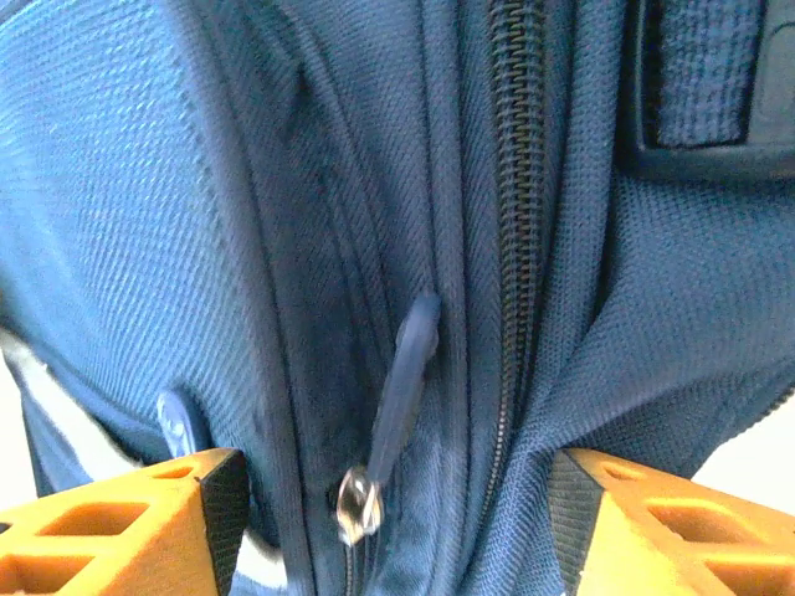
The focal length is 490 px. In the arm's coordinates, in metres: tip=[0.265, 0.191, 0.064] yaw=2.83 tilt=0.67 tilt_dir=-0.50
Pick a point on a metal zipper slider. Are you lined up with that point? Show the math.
Metal zipper slider: at (360, 508)
Going straight down, the gripper lands at: (398, 471)
Gap right in the image ≈ -0.003 m
Gap up in the image ≈ -0.005 m
Image right, in the arm's axes = (cos(yaw), sin(yaw)) = (cos(2.83), sin(2.83)) = (-0.952, 0.307)
Image up, in the arm's axes = (-sin(yaw), cos(yaw)) = (-0.307, -0.952)
Move = gap right × image right + gap up × image up = -0.003 × (-0.952, 0.307) + (-0.005) × (-0.307, -0.952) = (0.004, 0.004) m
Target = tip + move = (0.265, 0.191) + (0.004, 0.004) = (0.269, 0.195) m
Length of the move = √(0.004² + 0.004²) = 0.006 m
Lined up (within 0.02 m)? 0.006 < 0.02, so yes
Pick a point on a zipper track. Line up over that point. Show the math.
Zipper track: at (514, 19)
Going straight down, the gripper lands at: (398, 471)
Gap right in the image ≈ 0.014 m
Gap up in the image ≈ 0.076 m
Image right, in the arm's axes = (cos(yaw), sin(yaw)) = (cos(2.83), sin(2.83)) = (-0.952, 0.307)
Image up, in the arm's axes = (-sin(yaw), cos(yaw)) = (-0.307, -0.952)
Move = gap right × image right + gap up × image up = 0.014 × (-0.952, 0.307) + 0.076 × (-0.307, -0.952) = (-0.037, -0.068) m
Target = tip + move = (0.265, 0.191) + (-0.037, -0.068) = (0.228, 0.123) m
Length of the move = √((-0.037)² + (-0.068)²) = 0.077 m
Lined up before moving (within 0.02 m)? 0.077 ≥ 0.02, so no
